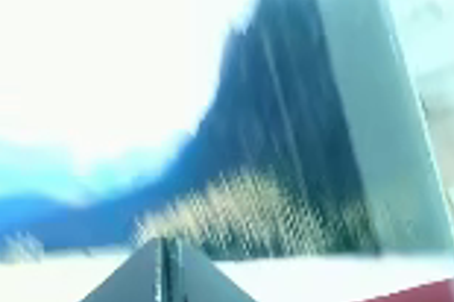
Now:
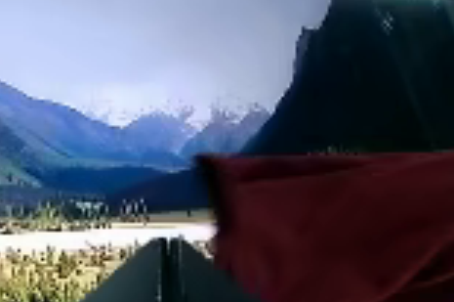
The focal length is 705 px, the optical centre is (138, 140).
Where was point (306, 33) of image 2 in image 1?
[237, 42]
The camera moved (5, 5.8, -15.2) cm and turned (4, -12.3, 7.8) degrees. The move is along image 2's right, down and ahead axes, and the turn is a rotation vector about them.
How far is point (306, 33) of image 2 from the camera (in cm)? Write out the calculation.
In image 1: (237, 42)
Lens distortion: small
With the camera's turn undone = (237, 42) rotated by (-4, 12.3, -7.8) degrees = (385, 64)
Shift in x = 385 - 306 = 79 px
Pixels from centre = 385 - 138 = 247 px
Depth = (focal length * move right - pixels from centre * move ahead) / shift = (705 * 5 - 247 * (-15.2)) / 79 = (3525 - (-3754.4)) / 79 = 7279.4 / 79 = 92.1 cm
